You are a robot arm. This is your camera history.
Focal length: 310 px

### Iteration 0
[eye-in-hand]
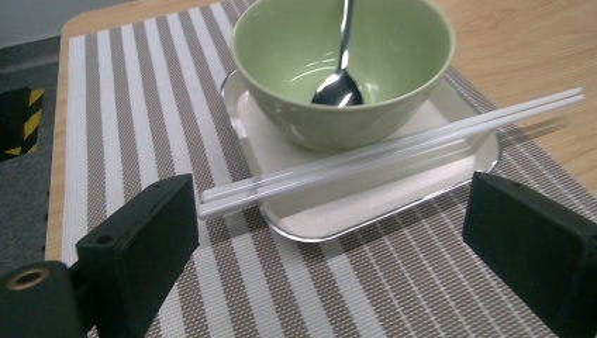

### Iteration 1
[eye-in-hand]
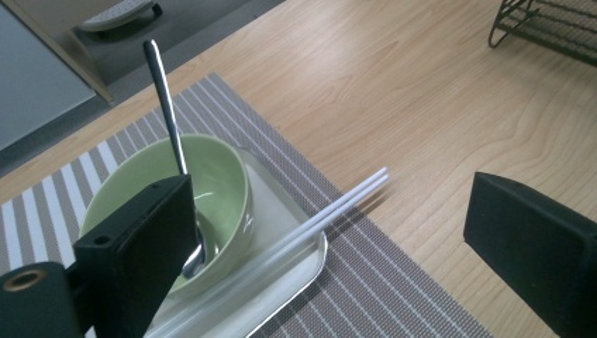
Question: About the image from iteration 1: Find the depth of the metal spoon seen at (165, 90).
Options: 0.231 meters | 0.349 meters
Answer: 0.231 meters

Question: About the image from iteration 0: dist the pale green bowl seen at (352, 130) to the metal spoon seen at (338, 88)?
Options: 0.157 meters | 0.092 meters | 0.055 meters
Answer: 0.055 meters

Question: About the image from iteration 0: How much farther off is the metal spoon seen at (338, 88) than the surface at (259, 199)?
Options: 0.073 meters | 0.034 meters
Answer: 0.034 meters

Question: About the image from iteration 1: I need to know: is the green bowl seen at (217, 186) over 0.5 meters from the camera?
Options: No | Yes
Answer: No

